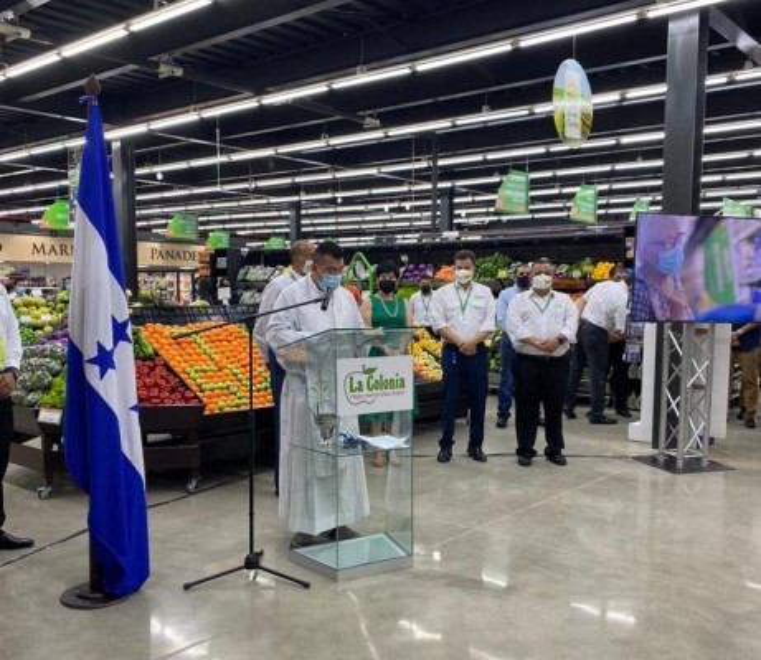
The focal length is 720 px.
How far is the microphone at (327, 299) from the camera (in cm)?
364.4
